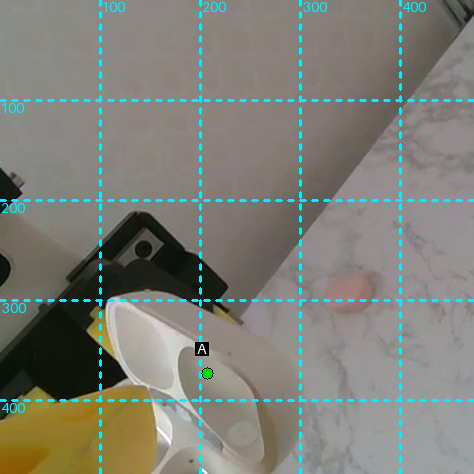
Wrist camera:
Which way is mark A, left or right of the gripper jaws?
left
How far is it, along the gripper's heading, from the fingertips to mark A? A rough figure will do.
~2 cm
